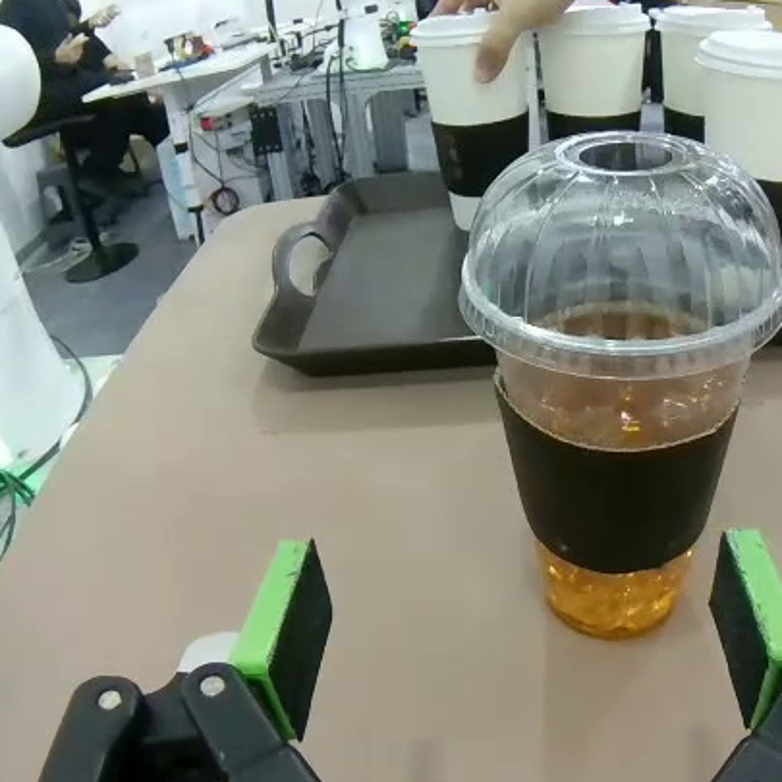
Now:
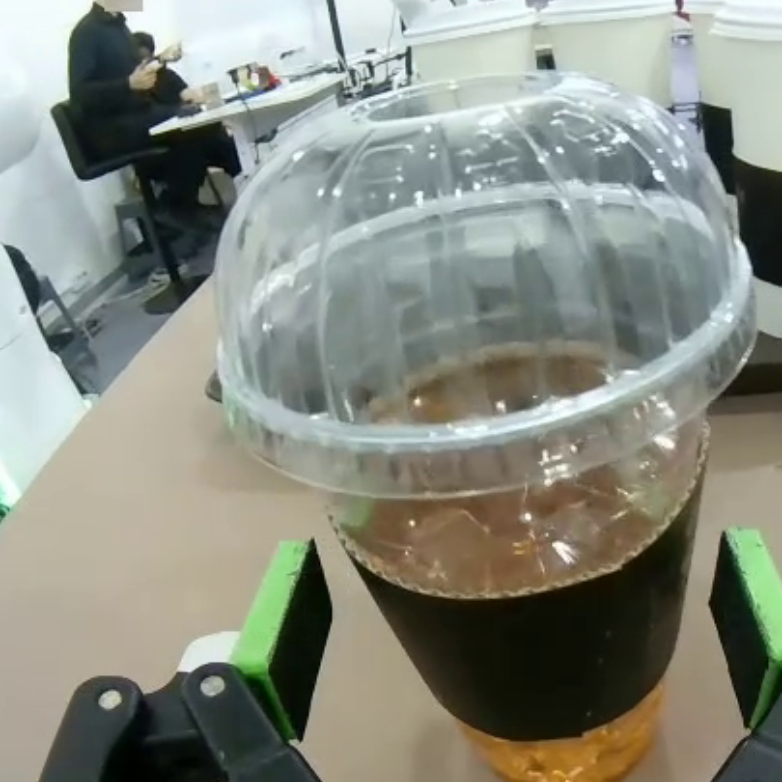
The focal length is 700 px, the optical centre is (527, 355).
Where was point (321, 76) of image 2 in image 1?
[252, 45]
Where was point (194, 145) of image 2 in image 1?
[121, 113]
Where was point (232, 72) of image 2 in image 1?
[168, 41]
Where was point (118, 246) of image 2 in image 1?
[39, 214]
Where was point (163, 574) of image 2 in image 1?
[237, 507]
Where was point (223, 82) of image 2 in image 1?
[157, 50]
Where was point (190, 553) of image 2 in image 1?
[259, 487]
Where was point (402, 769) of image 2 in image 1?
[493, 635]
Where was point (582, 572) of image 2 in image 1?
[692, 435]
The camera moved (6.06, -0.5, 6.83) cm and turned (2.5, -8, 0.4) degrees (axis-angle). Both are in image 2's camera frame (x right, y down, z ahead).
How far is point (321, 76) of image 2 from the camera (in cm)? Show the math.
Match in image 1: (252, 45)
Lens distortion: too large to triangulate
Depth ≈ 216.4 cm
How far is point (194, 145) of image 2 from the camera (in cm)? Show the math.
Match in image 1: (121, 113)
Lens distortion: too large to triangulate
Depth ≈ 284.7 cm
